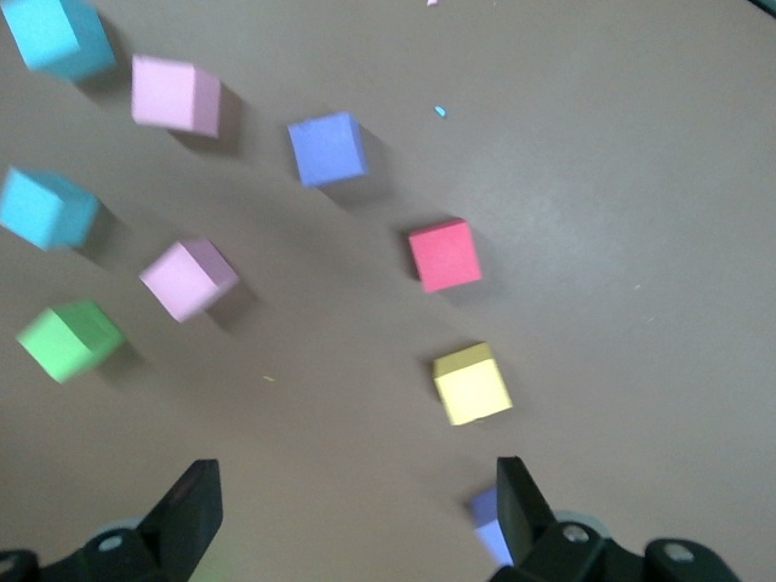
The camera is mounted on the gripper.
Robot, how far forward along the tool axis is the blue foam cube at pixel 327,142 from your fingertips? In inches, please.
Something like 12.5in.
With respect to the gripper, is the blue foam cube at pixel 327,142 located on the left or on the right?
Left, I think.
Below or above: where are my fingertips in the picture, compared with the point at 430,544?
In the picture, the fingertips are above the point at 430,544.
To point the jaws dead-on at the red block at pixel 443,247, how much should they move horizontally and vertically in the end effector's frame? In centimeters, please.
Go 6.6cm right and 6.9cm up.
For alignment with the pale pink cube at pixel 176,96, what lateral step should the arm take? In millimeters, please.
Maybe 199mm left.
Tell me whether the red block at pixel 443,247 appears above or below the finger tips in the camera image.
The red block at pixel 443,247 appears above the finger tips in the camera image.
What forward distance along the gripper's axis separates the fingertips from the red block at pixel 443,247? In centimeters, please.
The red block at pixel 443,247: 31.4cm.
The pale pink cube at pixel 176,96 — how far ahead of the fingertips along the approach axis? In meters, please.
0.328m.
